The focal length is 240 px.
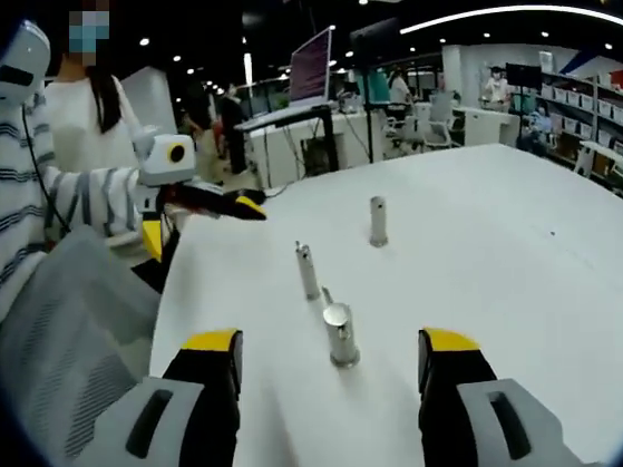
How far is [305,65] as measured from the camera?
64.6 cm

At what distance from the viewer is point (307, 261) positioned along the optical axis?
22.1cm

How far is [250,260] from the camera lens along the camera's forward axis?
0.332 meters

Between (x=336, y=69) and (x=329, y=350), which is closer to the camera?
(x=329, y=350)

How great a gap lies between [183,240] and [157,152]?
228 mm

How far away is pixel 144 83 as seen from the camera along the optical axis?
2.501 m

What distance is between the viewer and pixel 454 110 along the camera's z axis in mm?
2626

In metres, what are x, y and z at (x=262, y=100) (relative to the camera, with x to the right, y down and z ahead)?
(-1.102, -2.880, 4.509)

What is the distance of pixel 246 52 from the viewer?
3890 millimetres

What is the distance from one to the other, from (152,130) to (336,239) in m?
0.302

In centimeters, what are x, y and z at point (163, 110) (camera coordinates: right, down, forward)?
(-270.1, -216.8, 321.6)

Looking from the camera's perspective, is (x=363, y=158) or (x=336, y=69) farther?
(x=336, y=69)

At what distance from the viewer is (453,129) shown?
9.174 feet

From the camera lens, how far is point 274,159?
2077 mm

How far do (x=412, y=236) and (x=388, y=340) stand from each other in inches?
6.72

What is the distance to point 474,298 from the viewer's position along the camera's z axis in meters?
0.198

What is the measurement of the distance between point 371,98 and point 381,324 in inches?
72.82

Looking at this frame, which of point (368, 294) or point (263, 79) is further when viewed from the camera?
point (263, 79)

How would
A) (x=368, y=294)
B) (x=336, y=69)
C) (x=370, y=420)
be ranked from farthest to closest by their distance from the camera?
(x=336, y=69) → (x=368, y=294) → (x=370, y=420)

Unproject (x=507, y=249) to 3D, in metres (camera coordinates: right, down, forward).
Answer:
(0.267, 0.023, 0.241)

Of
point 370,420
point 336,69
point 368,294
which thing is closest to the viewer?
point 370,420

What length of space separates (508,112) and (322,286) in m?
4.568

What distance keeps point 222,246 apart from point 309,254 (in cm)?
21.4
